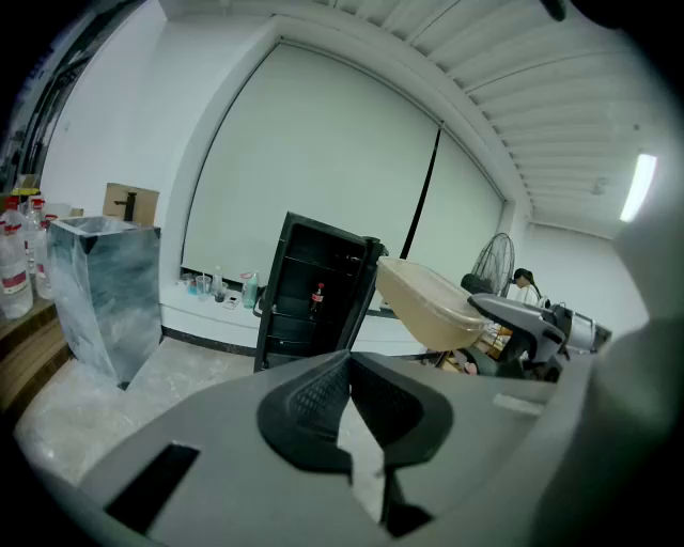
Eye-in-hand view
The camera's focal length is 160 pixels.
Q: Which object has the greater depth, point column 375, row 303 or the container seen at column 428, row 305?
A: point column 375, row 303
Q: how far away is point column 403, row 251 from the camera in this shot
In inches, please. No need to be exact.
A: 57
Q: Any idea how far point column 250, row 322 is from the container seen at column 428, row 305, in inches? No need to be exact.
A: 46
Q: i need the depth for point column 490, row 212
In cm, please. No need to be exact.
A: 181
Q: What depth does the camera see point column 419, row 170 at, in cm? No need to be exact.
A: 129
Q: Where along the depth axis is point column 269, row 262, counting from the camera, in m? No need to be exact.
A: 1.11
